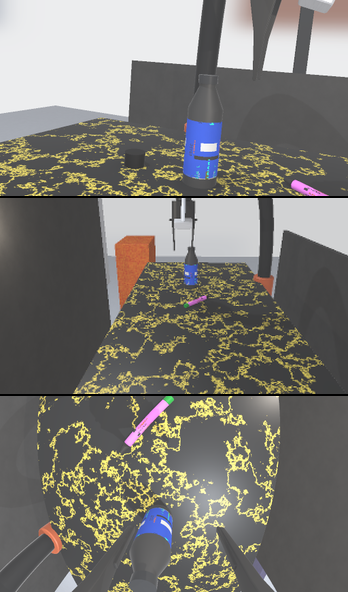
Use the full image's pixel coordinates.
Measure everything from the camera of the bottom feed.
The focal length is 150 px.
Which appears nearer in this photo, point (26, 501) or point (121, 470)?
point (121, 470)

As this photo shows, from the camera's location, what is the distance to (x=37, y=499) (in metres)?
0.412

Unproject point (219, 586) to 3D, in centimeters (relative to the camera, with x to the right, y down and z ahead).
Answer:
(13.4, 26.9, 36.3)

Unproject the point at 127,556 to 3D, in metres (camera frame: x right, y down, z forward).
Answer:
(-0.114, 0.154, 0.332)

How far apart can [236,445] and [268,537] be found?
0.607 metres

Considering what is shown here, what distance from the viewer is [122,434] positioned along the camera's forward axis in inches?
9.83

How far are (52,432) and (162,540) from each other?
1.115ft

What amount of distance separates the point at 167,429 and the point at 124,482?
128 mm

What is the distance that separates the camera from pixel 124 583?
366mm

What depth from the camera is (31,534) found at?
368mm

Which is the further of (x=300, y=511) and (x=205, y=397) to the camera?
(x=300, y=511)

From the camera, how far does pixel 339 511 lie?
233mm

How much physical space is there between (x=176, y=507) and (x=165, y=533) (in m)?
0.092

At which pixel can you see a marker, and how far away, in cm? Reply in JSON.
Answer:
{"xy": [146, 422], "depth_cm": 23.0}

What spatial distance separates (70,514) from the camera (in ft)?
0.990

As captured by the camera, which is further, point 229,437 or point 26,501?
point 26,501

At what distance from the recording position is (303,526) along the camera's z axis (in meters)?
0.394

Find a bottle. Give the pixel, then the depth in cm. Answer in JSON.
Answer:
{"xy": [151, 549], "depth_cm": 16.5}

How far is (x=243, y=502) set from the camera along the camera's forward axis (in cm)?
28.5
